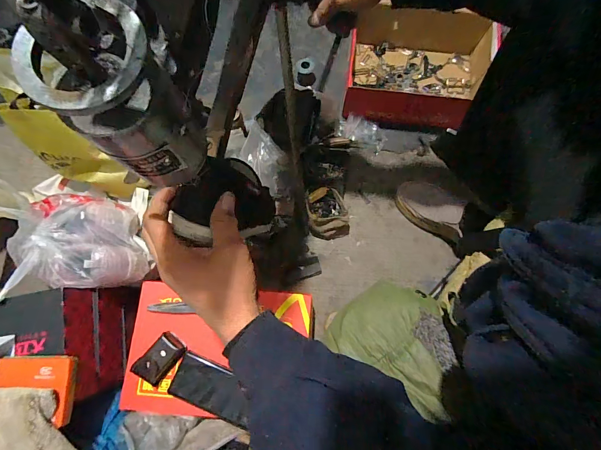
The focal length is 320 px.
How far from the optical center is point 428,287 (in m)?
0.73

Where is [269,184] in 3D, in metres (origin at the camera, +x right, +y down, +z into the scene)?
(-0.065, -0.084, 0.676)

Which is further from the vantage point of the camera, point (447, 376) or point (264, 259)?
point (264, 259)

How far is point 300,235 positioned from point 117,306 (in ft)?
1.29

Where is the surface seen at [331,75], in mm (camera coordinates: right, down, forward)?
(79, -381, 828)

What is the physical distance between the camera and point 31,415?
0.40 metres

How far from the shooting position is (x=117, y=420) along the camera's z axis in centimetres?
54.3

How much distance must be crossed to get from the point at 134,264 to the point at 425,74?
0.80 m

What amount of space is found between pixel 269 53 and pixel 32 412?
2.681ft

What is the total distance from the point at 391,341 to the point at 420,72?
2.389ft

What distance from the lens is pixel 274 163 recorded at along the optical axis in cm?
66.9

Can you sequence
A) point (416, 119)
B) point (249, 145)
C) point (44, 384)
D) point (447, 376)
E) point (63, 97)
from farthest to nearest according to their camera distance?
point (416, 119) > point (249, 145) > point (44, 384) > point (447, 376) > point (63, 97)

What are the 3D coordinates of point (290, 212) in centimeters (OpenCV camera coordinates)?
(-2.1, -2.6, 69.1)

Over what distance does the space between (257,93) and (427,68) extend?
439 millimetres

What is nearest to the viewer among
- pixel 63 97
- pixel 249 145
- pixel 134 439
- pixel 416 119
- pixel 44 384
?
pixel 63 97

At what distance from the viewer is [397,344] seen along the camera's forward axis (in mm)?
344

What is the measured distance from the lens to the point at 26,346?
0.47 m

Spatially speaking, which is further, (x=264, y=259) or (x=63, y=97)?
(x=264, y=259)

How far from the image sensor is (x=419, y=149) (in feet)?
2.62

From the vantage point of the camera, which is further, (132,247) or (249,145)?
(249,145)

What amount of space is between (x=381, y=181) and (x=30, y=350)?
0.72m

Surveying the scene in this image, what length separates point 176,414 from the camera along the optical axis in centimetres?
55.3

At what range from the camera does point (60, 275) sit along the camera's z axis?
21.19 inches
